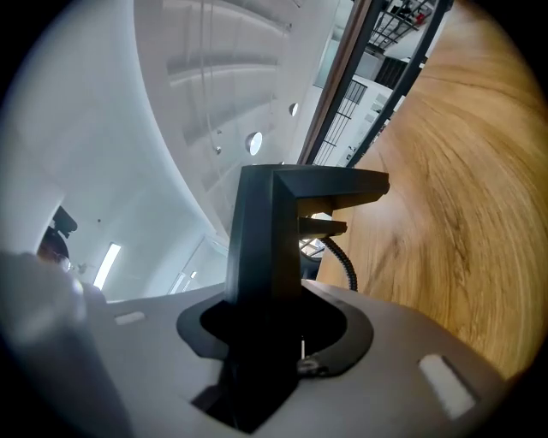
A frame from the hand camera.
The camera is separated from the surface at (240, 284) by 63 millimeters.
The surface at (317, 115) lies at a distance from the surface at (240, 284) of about 611 millimeters.
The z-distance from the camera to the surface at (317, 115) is 428 millimeters.
